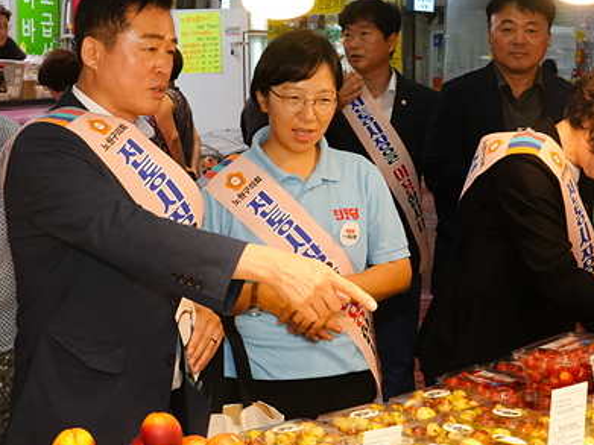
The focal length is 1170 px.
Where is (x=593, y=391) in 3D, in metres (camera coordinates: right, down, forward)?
(0.71, 0.41, 2.81)

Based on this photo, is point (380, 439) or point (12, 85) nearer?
point (380, 439)

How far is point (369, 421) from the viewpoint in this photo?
2.46m

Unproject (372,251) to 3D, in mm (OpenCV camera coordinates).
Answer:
(222, 85, 3413)

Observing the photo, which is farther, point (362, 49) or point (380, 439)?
point (362, 49)

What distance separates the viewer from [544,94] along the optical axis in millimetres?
5137

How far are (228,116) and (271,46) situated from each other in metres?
3.69

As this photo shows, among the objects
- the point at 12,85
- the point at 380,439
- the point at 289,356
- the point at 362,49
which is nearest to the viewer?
the point at 380,439

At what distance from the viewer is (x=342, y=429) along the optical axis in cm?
242

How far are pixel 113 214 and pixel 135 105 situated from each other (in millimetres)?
407

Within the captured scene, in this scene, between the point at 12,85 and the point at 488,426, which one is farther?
the point at 12,85

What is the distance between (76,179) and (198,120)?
4.34m

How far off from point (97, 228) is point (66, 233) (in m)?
0.10

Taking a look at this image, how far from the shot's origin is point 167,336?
108 inches

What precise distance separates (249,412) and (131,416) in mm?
304

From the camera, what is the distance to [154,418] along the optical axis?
2.39 metres

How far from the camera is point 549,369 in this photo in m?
2.76

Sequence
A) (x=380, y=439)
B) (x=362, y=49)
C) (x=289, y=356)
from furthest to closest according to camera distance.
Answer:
(x=362, y=49)
(x=289, y=356)
(x=380, y=439)

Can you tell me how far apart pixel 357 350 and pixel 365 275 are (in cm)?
22

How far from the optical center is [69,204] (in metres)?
2.63

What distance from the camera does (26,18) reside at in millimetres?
10237

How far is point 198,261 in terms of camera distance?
2487mm

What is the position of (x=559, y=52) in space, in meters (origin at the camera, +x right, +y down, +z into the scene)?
(2.99, -1.93, 13.26)
